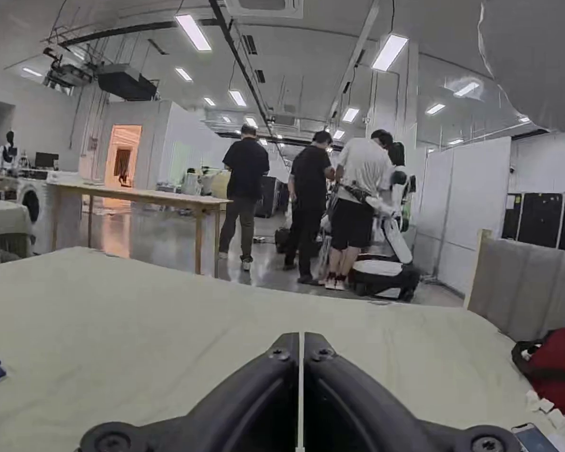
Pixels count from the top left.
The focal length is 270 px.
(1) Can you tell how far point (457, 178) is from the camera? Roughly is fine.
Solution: Close to 281cm.
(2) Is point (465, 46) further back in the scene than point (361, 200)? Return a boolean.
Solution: True
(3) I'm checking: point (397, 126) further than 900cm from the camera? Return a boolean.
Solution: False
